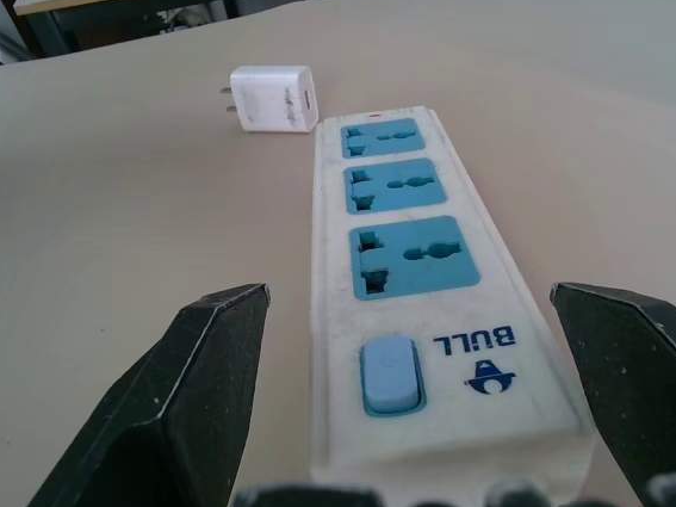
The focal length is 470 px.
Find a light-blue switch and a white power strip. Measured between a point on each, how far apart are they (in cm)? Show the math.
Light-blue switch: at (391, 375), depth ≈ 9.4 cm
White power strip: at (448, 395), depth ≈ 9.2 cm
Gap across the image ≈ 1.2 cm
Depth gap = 9.4 − 9.2 = 0.2 cm
Total distance = √(gap across the image² + depth gap²) = √(1.2² + 0.2²) = 1.2 cm
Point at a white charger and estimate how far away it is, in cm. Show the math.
Location: (274, 97)
Edge pixels: (234, 99), (315, 99)
Size in the image = 315 − 234 = 81 px
Real size ≈ 4.7 cm
Depth = focal length × real size / size in the image = 470 × 4.7 / 81 = 27.3 cm
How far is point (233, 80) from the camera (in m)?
0.268
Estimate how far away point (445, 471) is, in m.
0.088
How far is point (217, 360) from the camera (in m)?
0.073
